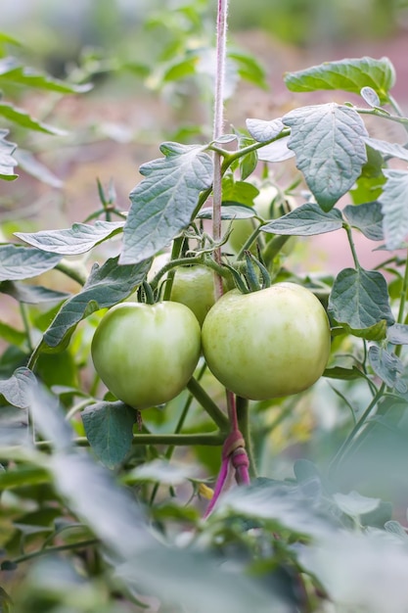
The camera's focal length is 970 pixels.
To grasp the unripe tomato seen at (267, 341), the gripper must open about 71mm.
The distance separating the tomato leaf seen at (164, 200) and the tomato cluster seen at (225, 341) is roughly 85mm.
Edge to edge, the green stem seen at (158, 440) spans 6mm.
